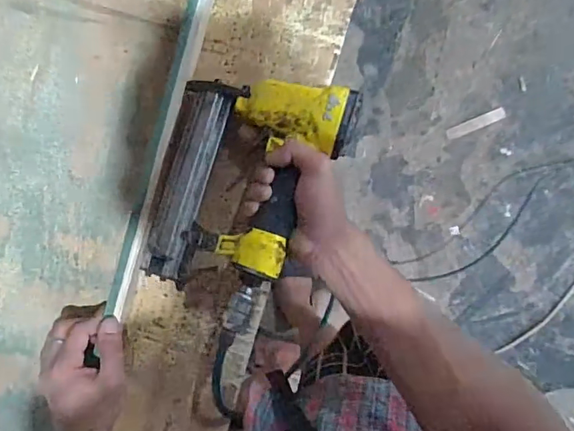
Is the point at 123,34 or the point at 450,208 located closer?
the point at 123,34

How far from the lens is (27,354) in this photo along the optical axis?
0.521 metres

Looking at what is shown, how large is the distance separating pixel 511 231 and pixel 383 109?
1.607 feet

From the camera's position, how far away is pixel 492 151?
139.6 cm

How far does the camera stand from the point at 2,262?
509mm

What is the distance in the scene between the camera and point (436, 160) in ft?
4.534

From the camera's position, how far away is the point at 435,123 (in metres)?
1.376

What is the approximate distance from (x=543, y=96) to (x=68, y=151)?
4.426ft

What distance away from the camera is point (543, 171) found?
54.17 inches

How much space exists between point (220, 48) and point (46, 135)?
21.6 centimetres

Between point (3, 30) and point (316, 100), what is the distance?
0.352 m

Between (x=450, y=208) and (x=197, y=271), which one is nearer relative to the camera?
(x=197, y=271)

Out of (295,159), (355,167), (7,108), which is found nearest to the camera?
(295,159)

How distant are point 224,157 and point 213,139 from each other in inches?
1.67

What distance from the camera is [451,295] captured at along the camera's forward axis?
1.385 metres

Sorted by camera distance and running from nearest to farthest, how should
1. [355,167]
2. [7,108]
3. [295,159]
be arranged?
1. [295,159]
2. [7,108]
3. [355,167]

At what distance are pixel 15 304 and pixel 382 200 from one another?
1031mm

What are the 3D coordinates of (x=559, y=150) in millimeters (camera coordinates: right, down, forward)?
(774, -189, 1462)

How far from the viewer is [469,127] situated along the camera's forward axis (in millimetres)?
1387

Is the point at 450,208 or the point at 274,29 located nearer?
the point at 274,29

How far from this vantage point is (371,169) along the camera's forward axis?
134.9cm

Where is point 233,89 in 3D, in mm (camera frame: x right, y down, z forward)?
(-56, -129, 480)

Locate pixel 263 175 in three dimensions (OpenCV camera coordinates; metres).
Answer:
(-0.024, -0.039, 0.454)
